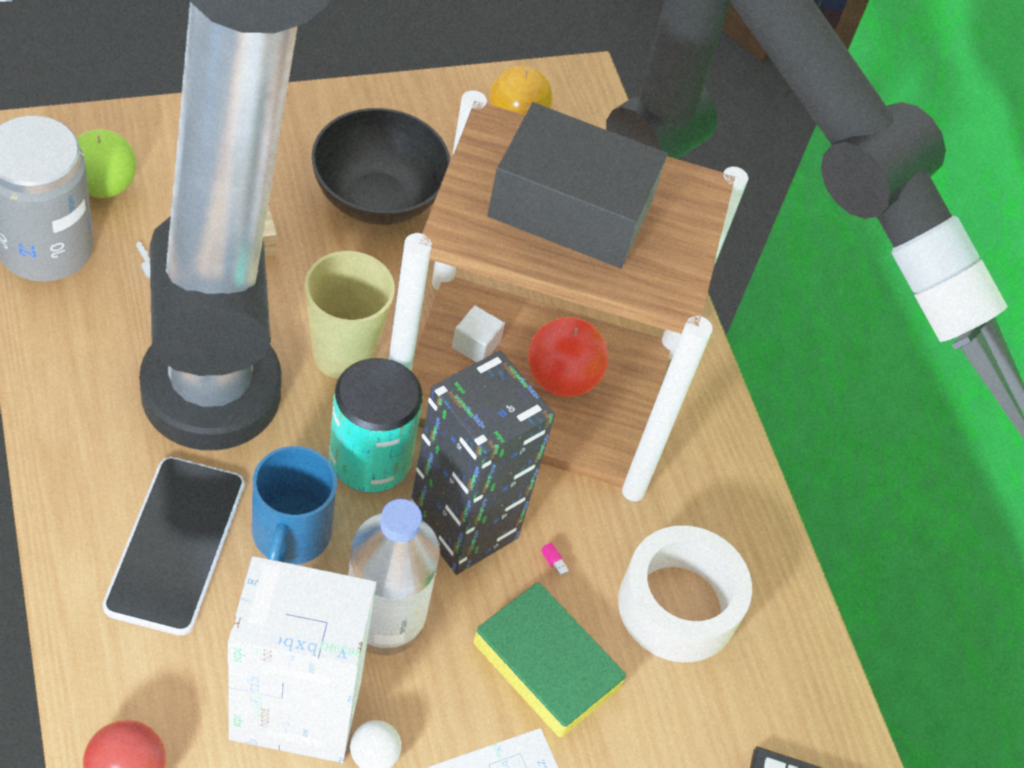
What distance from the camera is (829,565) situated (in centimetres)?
217.3

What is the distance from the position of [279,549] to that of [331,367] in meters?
0.22

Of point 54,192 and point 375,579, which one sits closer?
point 375,579

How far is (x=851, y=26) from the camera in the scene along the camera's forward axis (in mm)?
2598

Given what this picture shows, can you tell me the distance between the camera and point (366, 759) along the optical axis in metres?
1.27

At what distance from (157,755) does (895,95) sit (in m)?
1.10

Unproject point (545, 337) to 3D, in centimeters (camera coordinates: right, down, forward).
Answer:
(3.0, -4.2, 146.8)

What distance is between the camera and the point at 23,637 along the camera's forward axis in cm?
203.3

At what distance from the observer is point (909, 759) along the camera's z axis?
203.3 centimetres

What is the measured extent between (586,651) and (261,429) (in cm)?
35.1

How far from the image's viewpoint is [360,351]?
57.48 inches

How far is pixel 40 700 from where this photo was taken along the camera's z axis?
4.234 feet

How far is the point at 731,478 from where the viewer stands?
4.921ft

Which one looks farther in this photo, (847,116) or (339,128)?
(339,128)

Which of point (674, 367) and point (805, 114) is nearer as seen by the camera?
point (674, 367)

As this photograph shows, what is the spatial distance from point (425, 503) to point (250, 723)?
24.2 centimetres

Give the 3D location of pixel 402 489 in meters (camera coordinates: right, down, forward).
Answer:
(-0.097, 0.094, 1.445)

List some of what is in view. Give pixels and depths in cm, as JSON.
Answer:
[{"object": "cup", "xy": [347, 298], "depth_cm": 149.3}, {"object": "can", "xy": [374, 424], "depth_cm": 134.9}]
